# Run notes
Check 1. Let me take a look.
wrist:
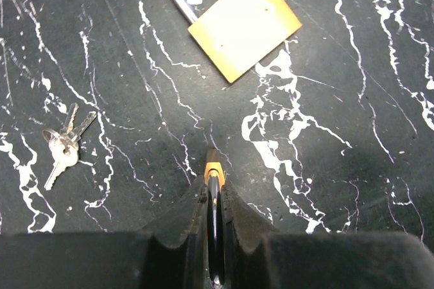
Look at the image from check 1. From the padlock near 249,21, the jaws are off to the left as seen in the photo.
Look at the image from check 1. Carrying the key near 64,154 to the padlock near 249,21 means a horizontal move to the right in the frame.
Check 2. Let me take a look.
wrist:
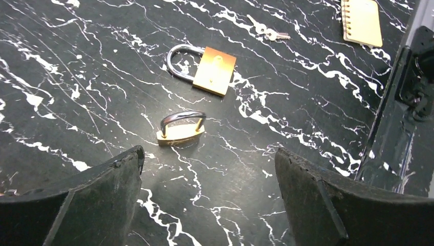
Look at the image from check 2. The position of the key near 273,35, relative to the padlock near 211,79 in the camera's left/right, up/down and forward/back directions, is 10.7 cm to the right, 8.8 cm up and 5.8 cm forward.
